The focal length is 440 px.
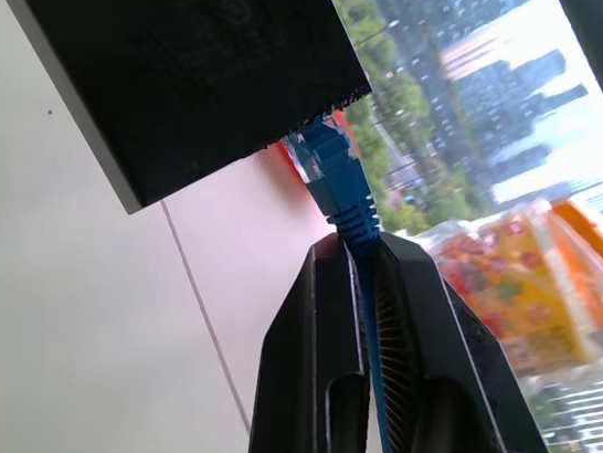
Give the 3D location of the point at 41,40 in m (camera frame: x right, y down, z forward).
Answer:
(-0.044, -0.031, 0.070)

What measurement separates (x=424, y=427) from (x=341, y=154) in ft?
0.166

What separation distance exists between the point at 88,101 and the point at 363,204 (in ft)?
0.179

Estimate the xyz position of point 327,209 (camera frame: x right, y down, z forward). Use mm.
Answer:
(5, -4, 91)

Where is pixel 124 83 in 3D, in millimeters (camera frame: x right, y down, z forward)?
(-31, -25, 73)

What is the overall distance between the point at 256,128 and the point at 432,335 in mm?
47

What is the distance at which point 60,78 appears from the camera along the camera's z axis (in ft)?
0.242

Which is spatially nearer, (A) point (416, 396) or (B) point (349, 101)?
(A) point (416, 396)

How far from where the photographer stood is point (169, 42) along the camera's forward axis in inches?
2.98

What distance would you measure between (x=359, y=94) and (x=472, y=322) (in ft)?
0.155

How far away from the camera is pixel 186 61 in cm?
7.7

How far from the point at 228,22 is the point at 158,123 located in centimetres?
2.3

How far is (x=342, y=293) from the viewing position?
0.075m

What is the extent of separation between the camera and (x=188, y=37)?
77 millimetres

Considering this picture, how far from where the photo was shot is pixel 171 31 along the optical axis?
76 mm

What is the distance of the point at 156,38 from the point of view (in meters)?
0.075

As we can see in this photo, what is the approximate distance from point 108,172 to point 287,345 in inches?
1.83

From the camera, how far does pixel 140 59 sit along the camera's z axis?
0.074 m

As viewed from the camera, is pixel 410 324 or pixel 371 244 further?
pixel 371 244

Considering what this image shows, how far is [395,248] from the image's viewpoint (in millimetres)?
87
